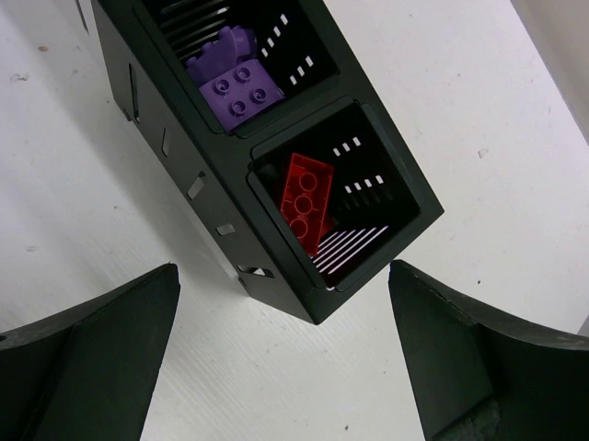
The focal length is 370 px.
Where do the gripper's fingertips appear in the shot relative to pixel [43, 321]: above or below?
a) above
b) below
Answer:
a
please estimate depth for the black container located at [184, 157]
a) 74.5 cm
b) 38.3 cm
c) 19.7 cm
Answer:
c
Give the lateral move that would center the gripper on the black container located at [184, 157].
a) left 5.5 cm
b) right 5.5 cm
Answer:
a
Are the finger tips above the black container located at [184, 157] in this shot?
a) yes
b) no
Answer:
b
